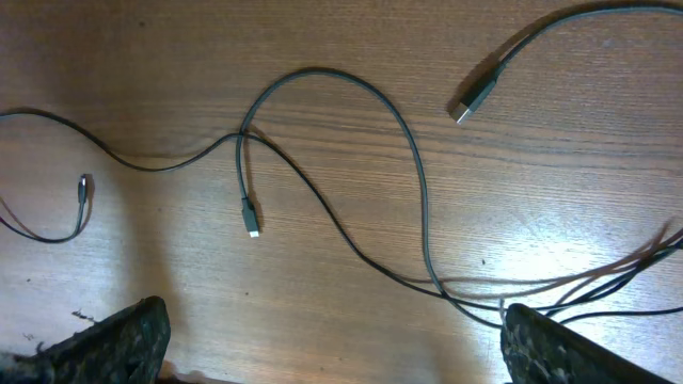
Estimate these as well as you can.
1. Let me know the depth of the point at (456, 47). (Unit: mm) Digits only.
250
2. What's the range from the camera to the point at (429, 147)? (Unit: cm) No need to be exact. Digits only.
28
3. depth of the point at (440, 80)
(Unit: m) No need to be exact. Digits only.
0.26
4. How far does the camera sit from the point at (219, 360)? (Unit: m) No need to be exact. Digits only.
0.41
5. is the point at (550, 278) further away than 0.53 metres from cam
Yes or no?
No
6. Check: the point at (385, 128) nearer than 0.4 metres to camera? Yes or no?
Yes
